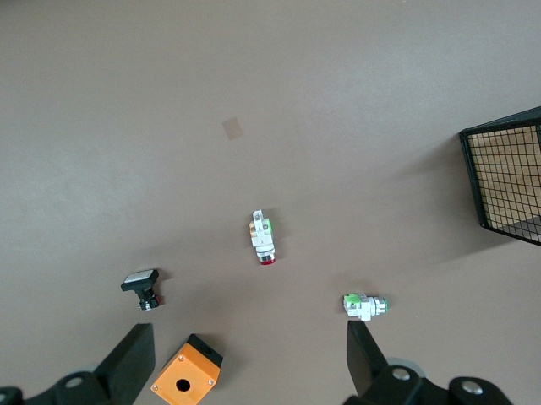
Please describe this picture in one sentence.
Dark gripper fingers reach over a plain greyish surface holding a few small parts, an orange box-like item and a black wire-mesh container at the right edge.

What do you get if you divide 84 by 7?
Dividing 84 by 7 gives 12.

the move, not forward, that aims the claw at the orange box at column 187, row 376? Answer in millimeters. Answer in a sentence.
Centering the claw on the orange box at column 187, row 376 means moving it 121 millimeters to the left and 225 millimeters down.

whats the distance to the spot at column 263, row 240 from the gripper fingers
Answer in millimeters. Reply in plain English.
Distance from the fingertips to the spot at column 263, row 240: 326 millimeters.

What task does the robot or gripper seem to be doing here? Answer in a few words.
Probably picking up small parts

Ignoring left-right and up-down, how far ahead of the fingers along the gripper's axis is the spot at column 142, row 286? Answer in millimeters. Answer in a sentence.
To be level with the spot at column 142, row 286, the gripper must still advance 337 millimeters.

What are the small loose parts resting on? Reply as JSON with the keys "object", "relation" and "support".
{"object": "small loose parts", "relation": "on", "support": "plain greyish surface"}

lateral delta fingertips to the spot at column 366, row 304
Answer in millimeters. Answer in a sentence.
Taken left-right from the claw, the spot at column 366, row 304 is located 153 millimeters to the right.

